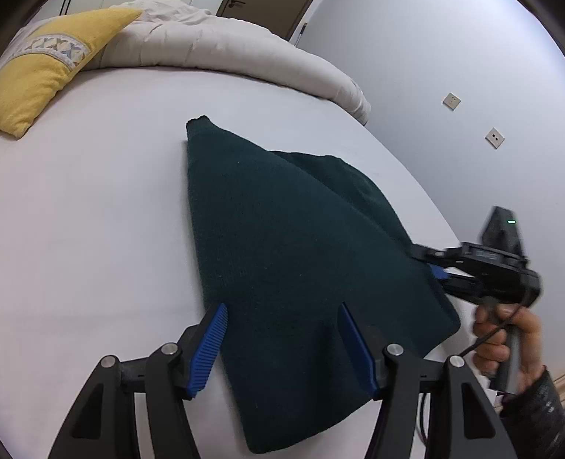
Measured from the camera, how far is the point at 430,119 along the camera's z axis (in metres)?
1.00

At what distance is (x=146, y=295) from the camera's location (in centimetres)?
13.3

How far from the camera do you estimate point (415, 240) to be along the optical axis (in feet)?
1.04

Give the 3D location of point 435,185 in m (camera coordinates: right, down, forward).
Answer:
(0.865, -0.265, 1.051)

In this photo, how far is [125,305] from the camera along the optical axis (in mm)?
122

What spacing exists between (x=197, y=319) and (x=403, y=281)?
0.19 metres

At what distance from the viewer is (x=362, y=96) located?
701mm

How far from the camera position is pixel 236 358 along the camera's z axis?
123 mm

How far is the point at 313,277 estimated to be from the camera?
0.527ft

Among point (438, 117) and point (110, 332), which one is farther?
point (438, 117)

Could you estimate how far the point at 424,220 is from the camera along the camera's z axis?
373 mm

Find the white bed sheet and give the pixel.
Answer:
(79,211)

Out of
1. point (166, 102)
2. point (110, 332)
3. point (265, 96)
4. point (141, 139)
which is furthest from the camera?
point (265, 96)

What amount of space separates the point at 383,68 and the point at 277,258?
170.7cm

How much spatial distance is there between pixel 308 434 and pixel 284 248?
13.2cm

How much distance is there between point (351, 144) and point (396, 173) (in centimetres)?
12.4

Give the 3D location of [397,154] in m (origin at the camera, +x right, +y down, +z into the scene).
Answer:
(0.720, -0.481, 1.239)

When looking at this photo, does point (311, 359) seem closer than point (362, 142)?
Yes
